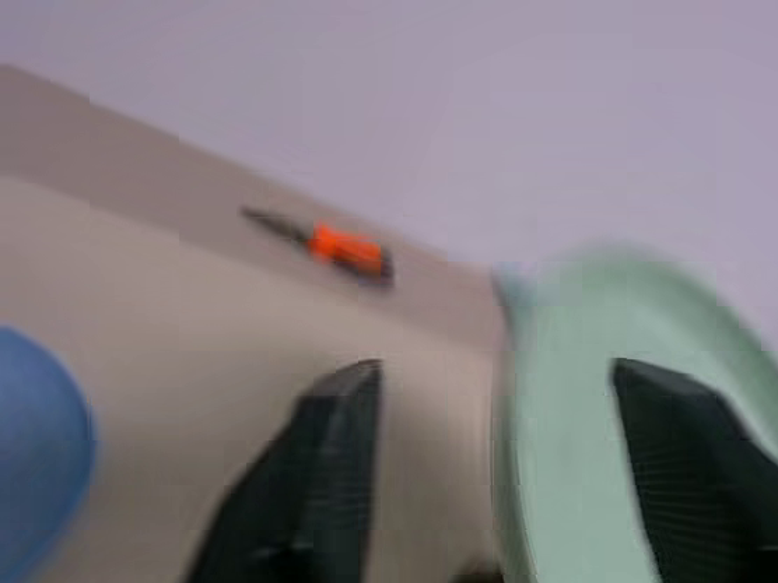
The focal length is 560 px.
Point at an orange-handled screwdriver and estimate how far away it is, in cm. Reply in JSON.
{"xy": [342, 249], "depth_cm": 54.4}
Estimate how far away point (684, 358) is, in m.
0.231
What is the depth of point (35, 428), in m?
0.251
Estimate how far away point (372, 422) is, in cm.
9.5
